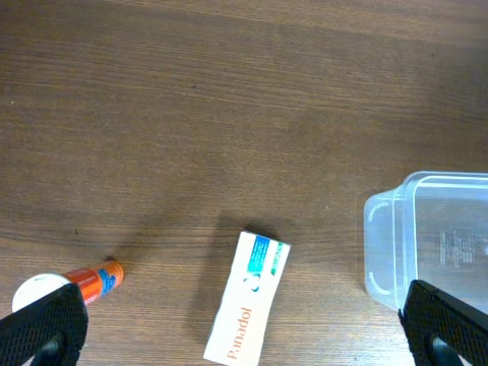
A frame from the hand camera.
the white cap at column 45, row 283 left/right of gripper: left
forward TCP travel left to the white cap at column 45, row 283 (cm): 7.5
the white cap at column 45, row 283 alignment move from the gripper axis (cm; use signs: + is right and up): (-11.8, -6.5)
